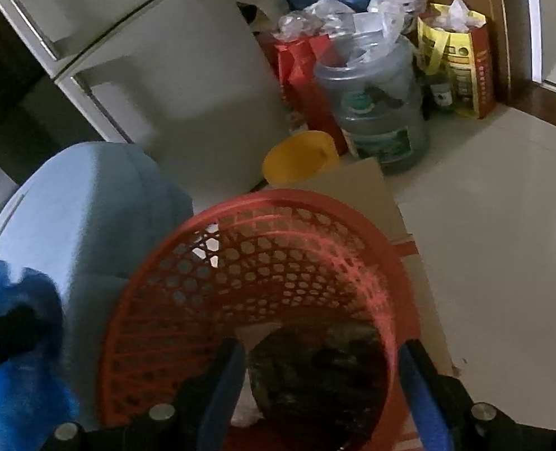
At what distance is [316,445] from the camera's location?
0.218 meters

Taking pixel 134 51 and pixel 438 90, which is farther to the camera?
pixel 438 90

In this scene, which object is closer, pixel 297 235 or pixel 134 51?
pixel 297 235

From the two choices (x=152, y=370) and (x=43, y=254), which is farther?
(x=43, y=254)

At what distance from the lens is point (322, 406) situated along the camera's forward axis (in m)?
0.232

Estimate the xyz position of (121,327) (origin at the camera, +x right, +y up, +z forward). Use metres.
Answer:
(-0.134, -0.082, 0.260)

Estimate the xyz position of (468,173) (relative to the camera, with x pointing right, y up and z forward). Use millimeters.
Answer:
(537, 158, 866)

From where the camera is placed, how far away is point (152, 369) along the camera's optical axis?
0.268 metres

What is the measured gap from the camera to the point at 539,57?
85.9cm

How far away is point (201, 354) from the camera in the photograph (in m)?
0.313

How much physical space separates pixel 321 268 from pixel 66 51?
2.734 feet

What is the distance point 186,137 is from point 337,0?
647 mm

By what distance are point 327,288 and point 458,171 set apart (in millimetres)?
776

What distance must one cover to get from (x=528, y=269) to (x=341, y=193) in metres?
0.564

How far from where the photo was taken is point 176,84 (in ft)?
2.834

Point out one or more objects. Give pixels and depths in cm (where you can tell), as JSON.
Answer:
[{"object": "cardboard box", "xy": [368, 191], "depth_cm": 40.0}, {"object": "white refrigerator", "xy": [156, 46], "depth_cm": 77.8}, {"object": "yellow bucket", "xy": [302, 156], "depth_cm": 91.2}, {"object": "large water jug", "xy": [380, 107]}, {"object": "red mesh basket", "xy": [178, 308]}]

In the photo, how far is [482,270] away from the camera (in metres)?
0.697

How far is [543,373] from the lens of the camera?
1.631ft
